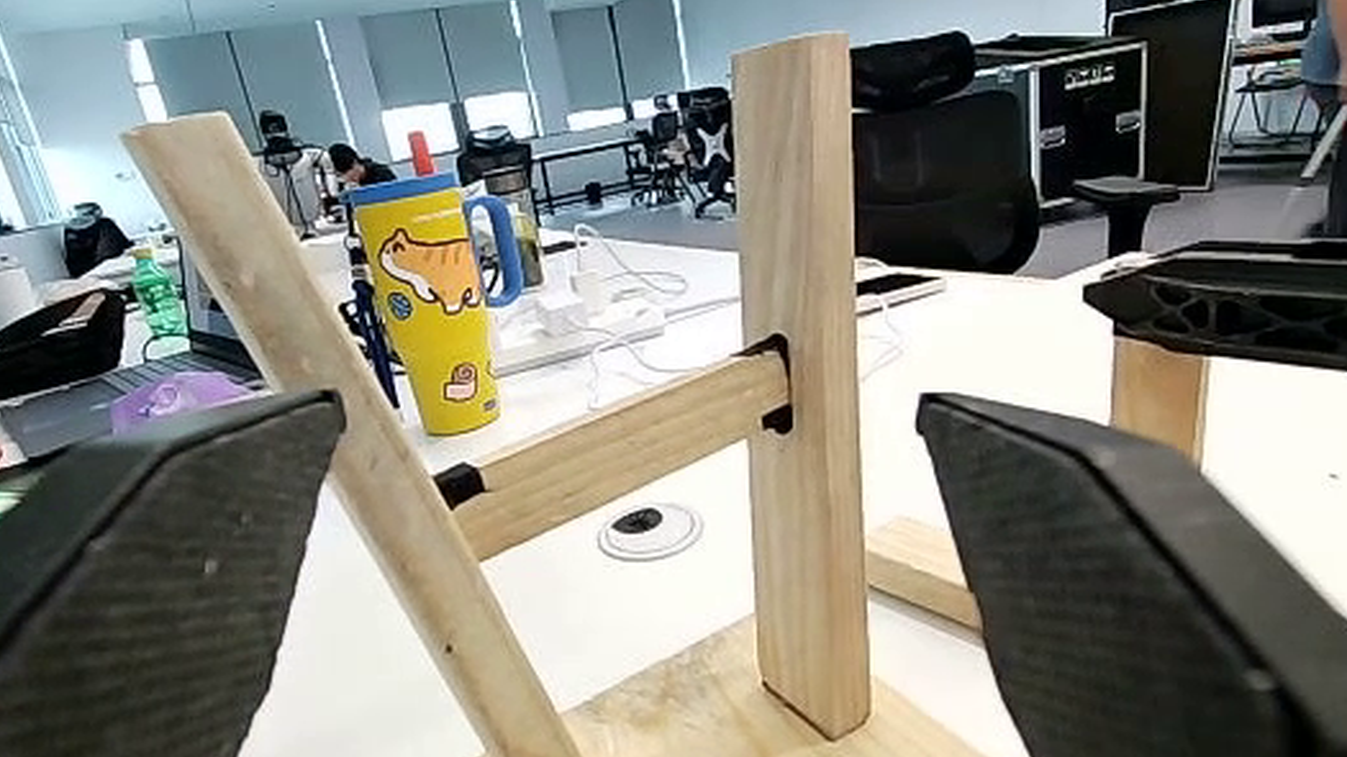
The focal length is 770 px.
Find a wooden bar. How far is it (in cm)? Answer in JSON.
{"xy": [196, 162], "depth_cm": 14.9}
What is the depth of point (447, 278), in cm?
60.8
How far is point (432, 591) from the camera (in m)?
0.177
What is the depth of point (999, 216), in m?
1.524
